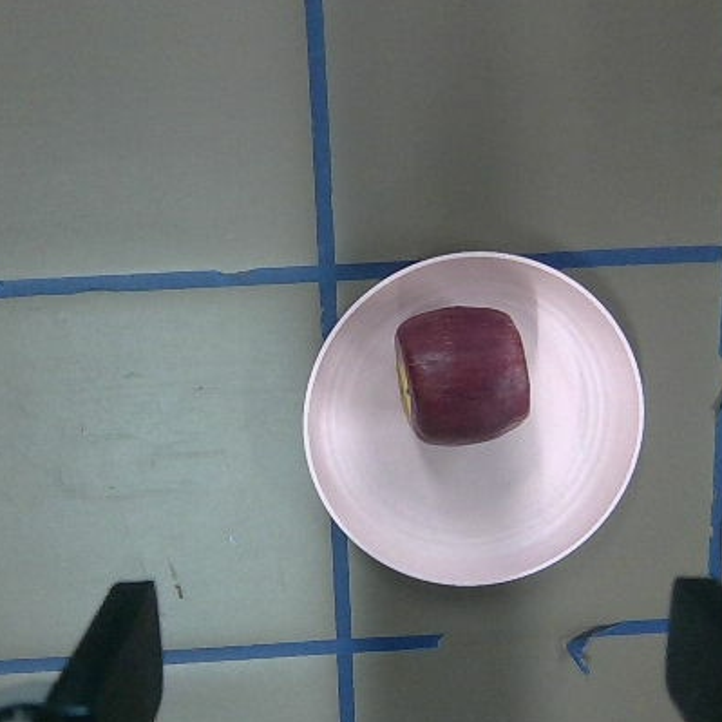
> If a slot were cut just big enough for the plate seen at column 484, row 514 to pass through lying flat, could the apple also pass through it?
Yes
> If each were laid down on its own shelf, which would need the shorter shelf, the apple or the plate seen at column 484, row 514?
The apple
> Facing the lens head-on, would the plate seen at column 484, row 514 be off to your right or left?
Left
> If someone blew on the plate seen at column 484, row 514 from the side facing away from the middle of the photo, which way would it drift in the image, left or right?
Left
